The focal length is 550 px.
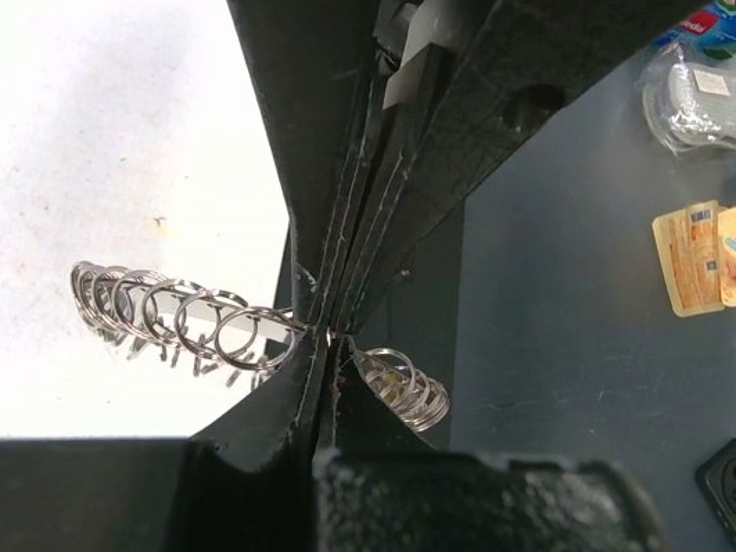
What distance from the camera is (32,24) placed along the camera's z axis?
18.01 inches

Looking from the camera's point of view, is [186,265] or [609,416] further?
[609,416]

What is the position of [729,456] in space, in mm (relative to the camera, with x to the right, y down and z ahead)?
(358, 179, 546)

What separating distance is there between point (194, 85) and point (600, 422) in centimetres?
49.3

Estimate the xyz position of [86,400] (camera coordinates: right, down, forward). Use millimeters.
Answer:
(-208, 92, 391)

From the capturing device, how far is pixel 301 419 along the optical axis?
8.6 cm

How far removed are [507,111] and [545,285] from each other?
500mm

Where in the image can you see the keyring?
[169, 325]

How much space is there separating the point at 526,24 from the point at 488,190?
0.51 meters

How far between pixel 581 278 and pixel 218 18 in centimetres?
44.2

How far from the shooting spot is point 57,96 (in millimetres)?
447

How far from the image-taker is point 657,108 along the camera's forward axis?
0.63m

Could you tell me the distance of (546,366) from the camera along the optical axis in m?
0.52

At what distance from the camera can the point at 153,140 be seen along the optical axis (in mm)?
463

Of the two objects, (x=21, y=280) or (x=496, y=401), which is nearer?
(x=21, y=280)

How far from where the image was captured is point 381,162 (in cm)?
9.1

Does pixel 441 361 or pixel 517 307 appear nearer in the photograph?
pixel 441 361

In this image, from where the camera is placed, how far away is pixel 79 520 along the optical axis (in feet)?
0.10
